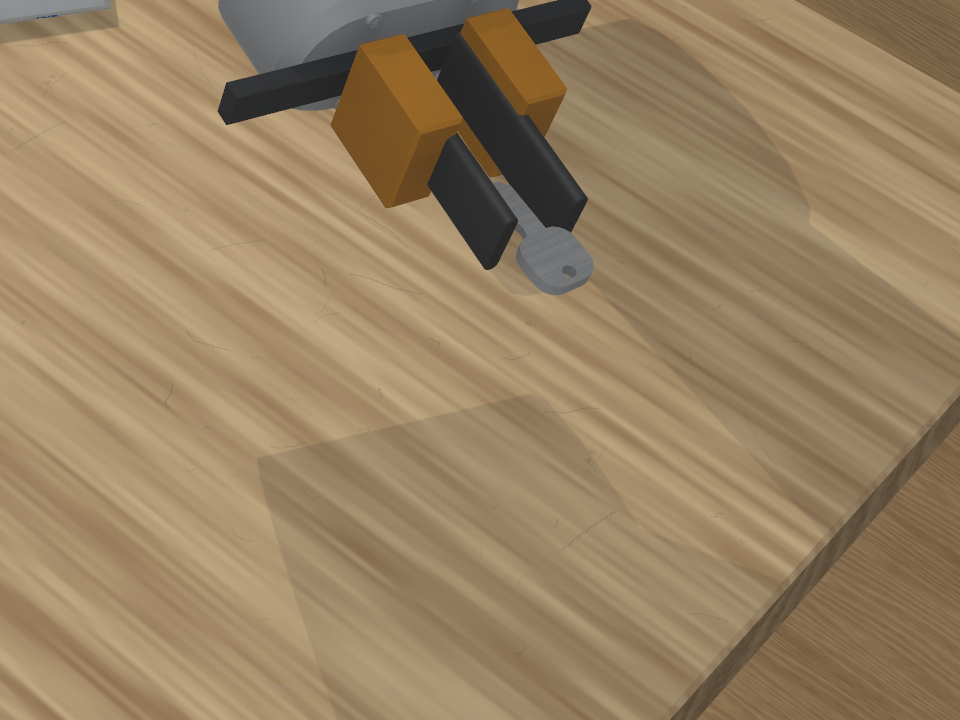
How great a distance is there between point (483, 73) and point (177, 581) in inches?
8.28

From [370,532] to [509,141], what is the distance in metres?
0.173

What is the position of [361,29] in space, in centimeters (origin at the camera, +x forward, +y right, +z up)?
(59.6, -3.2, 9.0)

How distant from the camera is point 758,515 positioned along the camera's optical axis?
728 mm

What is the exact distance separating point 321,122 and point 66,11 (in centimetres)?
11.9

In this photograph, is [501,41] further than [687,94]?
No

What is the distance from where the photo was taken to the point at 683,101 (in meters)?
0.839

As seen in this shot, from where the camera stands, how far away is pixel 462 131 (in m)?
0.625

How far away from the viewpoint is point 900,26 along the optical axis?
6.739ft

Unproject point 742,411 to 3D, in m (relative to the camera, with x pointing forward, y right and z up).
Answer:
(0.753, 0.091, -0.018)

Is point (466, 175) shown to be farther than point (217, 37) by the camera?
No

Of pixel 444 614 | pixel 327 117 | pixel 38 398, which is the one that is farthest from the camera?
pixel 327 117

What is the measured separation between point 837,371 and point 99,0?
329mm

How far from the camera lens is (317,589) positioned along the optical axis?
0.710m

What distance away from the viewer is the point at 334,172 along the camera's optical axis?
2.679 feet

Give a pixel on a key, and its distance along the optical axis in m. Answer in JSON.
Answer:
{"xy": [547, 250], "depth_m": 0.585}

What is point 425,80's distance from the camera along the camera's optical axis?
58.8 cm

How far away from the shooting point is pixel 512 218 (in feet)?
1.888
